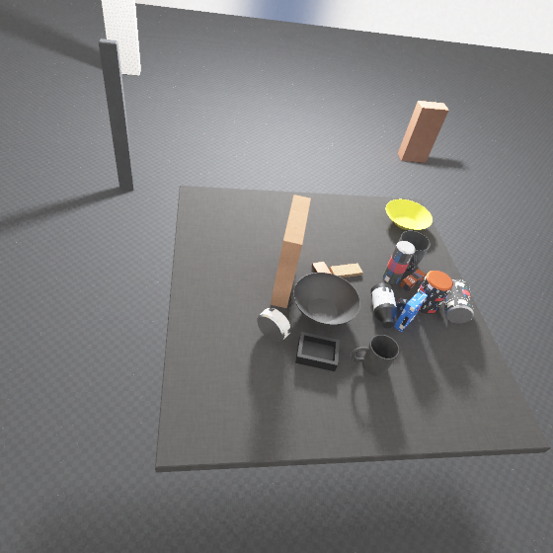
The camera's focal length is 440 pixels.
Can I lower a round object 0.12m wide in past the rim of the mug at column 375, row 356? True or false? False
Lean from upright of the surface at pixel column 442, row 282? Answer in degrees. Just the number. 89
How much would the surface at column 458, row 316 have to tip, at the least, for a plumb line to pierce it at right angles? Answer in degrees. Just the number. 90
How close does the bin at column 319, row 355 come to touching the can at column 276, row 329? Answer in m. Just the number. 0.03
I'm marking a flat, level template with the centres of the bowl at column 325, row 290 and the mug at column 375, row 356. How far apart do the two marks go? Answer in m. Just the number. 0.20
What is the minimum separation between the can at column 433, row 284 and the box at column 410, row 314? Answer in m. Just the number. 0.03
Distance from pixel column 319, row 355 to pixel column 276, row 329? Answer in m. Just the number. 0.13
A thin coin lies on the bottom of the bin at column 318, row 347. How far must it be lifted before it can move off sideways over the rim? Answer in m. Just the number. 0.02
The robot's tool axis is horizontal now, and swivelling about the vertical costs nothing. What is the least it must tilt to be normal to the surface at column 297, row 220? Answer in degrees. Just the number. 90
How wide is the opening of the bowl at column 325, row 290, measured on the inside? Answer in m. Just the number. 0.18
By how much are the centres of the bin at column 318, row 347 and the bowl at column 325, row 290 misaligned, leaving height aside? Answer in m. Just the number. 0.14
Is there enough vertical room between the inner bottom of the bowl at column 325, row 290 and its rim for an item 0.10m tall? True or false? False
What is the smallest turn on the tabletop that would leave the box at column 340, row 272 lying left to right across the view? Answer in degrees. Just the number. 17
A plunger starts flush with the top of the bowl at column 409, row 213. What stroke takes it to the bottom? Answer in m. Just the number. 0.04
